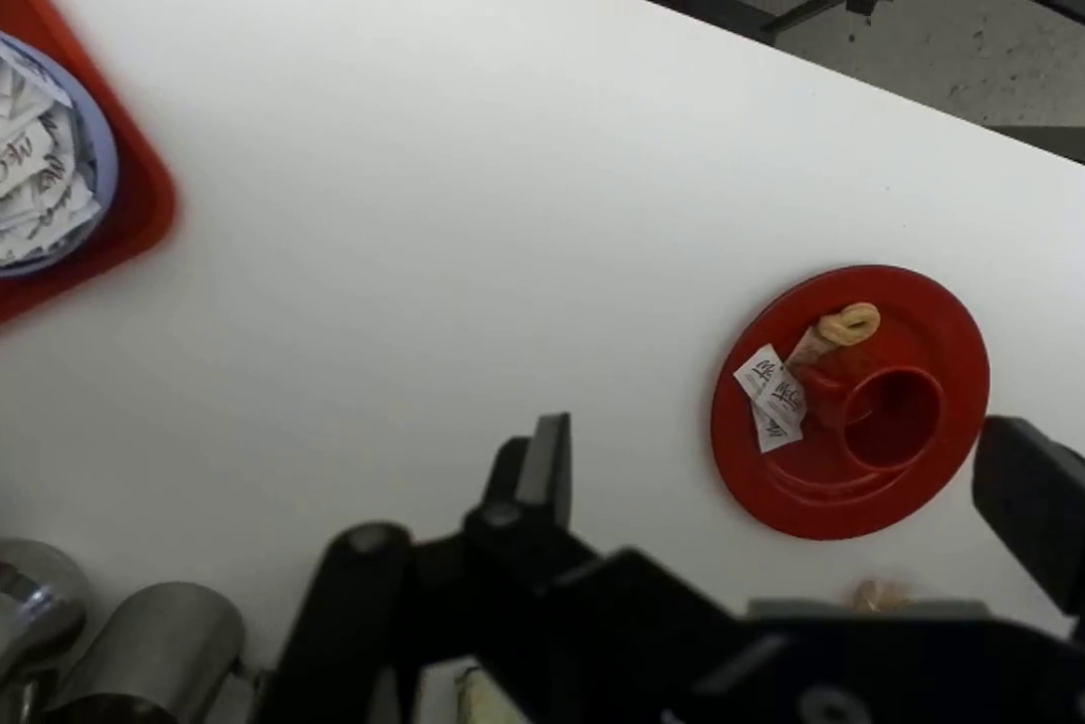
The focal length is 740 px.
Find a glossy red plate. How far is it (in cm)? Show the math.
Pixel: (830, 516)
Edge pixels: (749, 514), (948, 291)
Span in pixels = sqrt((948 - 749)**2 + (514 - 291)**2) = 299 px
Real span ~ 26.0 cm
Depth = focal length * real span / span in pixels = 740 * 26.0 / 299 = 64.3 cm
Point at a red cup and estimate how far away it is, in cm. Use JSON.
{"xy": [893, 419], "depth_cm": 65.8}
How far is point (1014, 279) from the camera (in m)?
0.646
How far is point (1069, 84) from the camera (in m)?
1.656
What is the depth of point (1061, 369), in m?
0.681
